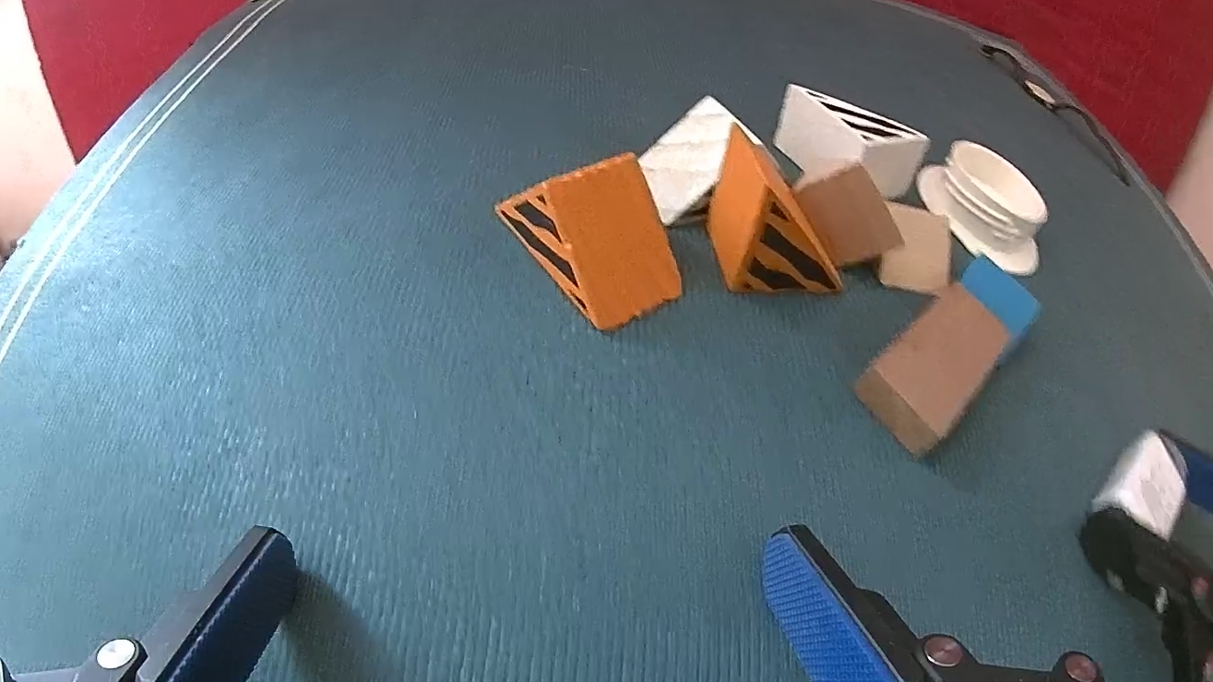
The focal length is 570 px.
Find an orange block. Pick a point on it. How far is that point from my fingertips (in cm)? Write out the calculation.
Where the fingertips would meet: pixel (531, 514), depth ≈ 13.1 cm
Orange block: pixel (592, 226), depth ≈ 14.2 cm
Forward = object depth − fingertip depth = 14.2 − 13.1 = 1.1 cm
Right of the fingertips ≈ 1.5 cm
Down from the fingertips ≈ -7.0 cm
Distance = √(forward² + right² + down²) = √(1.1² + 1.5² + (-7.0)²) = 7.2 cm
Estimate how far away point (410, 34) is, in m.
0.270
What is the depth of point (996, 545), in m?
0.108
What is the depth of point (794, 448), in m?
0.128
